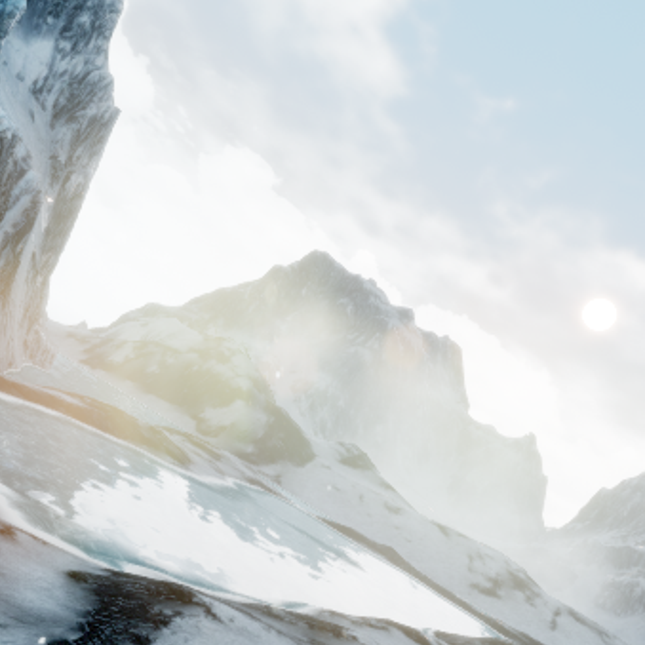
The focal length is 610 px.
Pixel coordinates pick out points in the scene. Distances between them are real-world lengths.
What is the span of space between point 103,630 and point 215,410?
32930 mm

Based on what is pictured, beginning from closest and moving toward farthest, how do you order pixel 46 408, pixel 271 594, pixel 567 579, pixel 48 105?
1. pixel 271 594
2. pixel 46 408
3. pixel 48 105
4. pixel 567 579

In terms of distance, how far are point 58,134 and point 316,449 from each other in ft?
76.6

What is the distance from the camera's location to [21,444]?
46.0 ft

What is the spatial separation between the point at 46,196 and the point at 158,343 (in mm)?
18096

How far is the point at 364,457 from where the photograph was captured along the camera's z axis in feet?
141

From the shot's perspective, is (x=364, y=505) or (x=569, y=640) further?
(x=364, y=505)

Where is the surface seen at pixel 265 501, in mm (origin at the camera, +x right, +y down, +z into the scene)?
(-2344, 7633, 25429)

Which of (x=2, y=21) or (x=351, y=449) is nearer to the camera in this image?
(x=2, y=21)

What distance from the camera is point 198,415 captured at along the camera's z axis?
37491 millimetres

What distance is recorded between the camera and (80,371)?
1476 inches

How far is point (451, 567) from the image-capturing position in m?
32.0

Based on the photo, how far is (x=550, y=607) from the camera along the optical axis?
3175cm

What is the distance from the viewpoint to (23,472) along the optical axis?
1175 cm

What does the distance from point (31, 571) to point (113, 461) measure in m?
11.2

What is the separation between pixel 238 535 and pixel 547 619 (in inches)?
871

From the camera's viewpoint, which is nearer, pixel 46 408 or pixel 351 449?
pixel 46 408

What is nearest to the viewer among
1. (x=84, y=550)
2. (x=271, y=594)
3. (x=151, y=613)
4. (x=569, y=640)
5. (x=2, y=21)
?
(x=151, y=613)

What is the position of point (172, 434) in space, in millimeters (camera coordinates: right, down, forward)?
(-6365, 4918, 26242)

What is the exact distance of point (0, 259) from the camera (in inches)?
710

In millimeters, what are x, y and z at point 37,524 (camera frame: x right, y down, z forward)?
(-4280, 3083, 9283)

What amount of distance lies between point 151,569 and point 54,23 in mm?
25412

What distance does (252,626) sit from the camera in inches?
274
